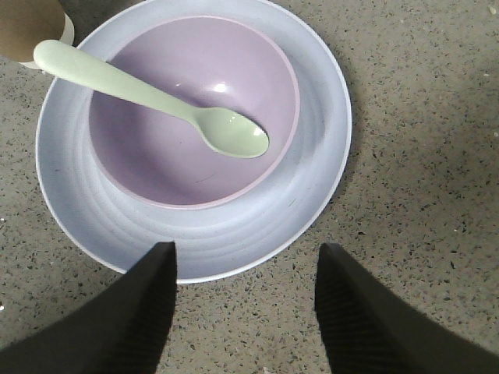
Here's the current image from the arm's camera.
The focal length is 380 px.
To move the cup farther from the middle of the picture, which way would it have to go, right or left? left
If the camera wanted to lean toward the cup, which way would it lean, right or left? left
